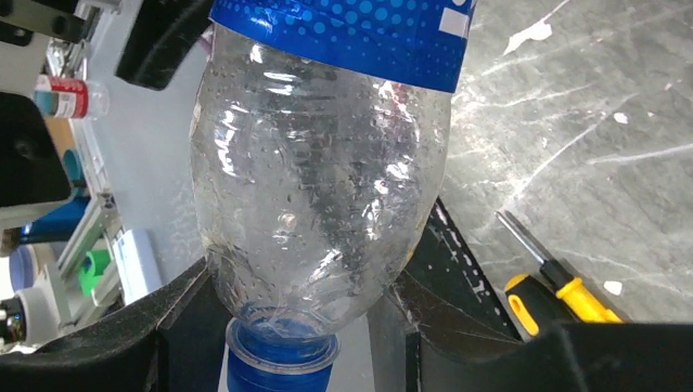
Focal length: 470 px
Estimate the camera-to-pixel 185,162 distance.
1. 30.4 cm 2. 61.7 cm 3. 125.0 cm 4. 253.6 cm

2

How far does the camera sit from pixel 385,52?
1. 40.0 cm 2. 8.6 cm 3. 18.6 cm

2

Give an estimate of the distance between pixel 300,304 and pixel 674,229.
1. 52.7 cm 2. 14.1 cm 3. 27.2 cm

3

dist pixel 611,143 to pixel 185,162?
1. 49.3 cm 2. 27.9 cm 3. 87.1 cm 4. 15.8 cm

1

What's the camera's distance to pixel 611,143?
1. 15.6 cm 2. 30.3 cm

2

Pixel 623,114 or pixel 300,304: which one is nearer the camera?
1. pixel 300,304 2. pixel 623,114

1

